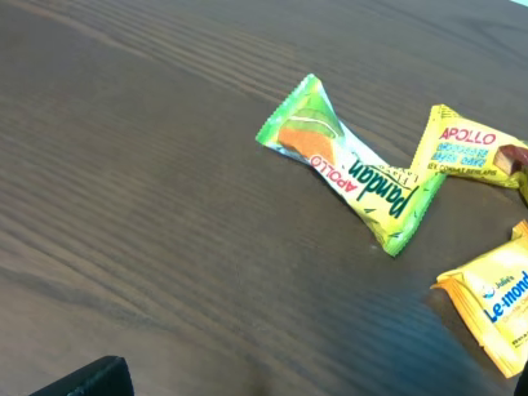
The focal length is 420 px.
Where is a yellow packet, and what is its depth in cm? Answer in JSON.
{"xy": [514, 292], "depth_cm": 21.8}
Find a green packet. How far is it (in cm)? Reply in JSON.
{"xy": [387, 192], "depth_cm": 24.0}
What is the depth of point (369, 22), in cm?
41.8
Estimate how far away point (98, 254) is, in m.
0.221
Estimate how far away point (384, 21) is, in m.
0.424
